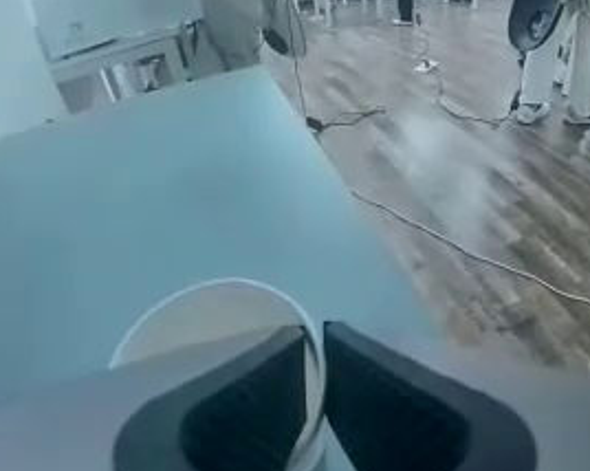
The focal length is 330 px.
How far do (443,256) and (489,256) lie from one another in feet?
0.549

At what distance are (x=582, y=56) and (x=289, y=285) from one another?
2061mm

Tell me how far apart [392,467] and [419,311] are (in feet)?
0.418

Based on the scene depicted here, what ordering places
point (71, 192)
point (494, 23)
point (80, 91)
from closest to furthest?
1. point (71, 192)
2. point (80, 91)
3. point (494, 23)

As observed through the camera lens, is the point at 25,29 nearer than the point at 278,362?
No

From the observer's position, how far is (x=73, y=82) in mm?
1280

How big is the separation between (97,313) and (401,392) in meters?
0.225

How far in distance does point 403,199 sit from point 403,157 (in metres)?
0.316

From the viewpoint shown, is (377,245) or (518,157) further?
(518,157)

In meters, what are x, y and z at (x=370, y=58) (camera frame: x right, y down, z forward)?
(0.667, -1.532, 2.564)

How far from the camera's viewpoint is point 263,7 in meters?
1.128

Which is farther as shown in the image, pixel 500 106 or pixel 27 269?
pixel 500 106

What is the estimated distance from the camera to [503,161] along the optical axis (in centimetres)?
139.5

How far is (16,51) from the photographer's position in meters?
0.632

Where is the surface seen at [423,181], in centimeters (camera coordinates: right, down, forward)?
(57.9, -23.0, 141.2)

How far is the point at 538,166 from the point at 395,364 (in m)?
1.712

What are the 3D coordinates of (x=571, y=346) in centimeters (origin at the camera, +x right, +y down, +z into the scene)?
(79.9, 36.8, 81.2)

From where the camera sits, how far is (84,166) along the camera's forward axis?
382mm

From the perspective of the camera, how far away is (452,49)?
2465mm

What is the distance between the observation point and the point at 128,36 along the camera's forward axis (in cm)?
102.1

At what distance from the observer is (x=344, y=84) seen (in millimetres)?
2259

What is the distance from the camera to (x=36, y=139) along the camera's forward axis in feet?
1.559

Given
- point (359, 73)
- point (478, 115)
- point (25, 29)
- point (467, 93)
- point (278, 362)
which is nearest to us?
point (278, 362)
